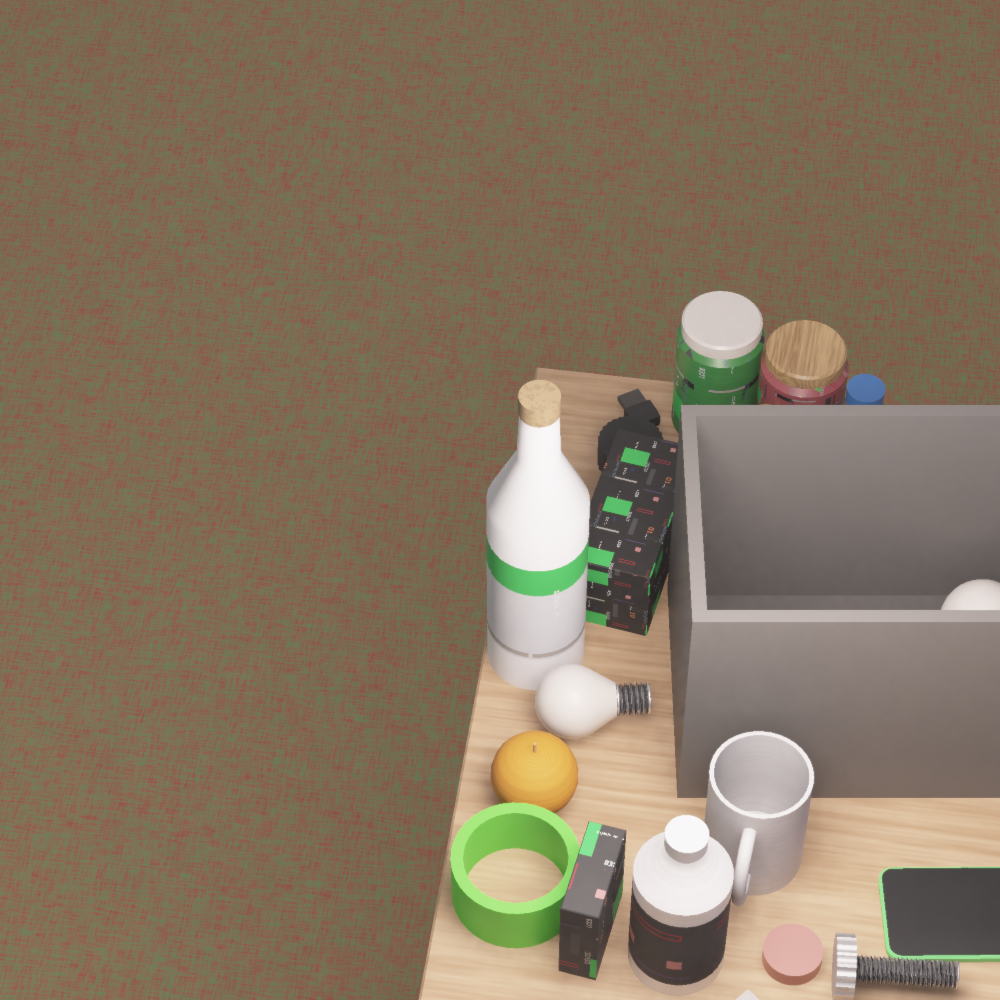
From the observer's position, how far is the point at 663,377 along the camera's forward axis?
3.629 m

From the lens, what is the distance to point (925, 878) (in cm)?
204.7

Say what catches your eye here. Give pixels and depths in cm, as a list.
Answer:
- plug [639,406]: 233.4 cm
- mug [761,789]: 206.6 cm

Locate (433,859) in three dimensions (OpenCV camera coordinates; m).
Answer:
(-0.075, 0.407, 3.163)

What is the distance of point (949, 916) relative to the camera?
6.648 feet

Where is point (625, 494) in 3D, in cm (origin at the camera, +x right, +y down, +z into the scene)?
(9.9, -0.4, 219.2)

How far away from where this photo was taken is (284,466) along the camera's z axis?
3.533m

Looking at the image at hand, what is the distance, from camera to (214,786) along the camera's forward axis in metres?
3.226

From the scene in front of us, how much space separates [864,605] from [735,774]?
23.5 centimetres

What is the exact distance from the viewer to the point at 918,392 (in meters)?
3.612

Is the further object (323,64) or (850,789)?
(323,64)

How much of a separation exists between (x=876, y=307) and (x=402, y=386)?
64.2 cm

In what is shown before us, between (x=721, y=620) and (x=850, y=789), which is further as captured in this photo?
(x=850, y=789)

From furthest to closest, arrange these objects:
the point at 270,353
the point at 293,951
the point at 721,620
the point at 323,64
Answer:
1. the point at 323,64
2. the point at 270,353
3. the point at 293,951
4. the point at 721,620

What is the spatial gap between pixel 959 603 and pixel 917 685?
170 millimetres

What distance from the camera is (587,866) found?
6.435 feet

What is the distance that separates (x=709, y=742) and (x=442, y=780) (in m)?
1.216

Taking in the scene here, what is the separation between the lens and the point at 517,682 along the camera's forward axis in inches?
85.11
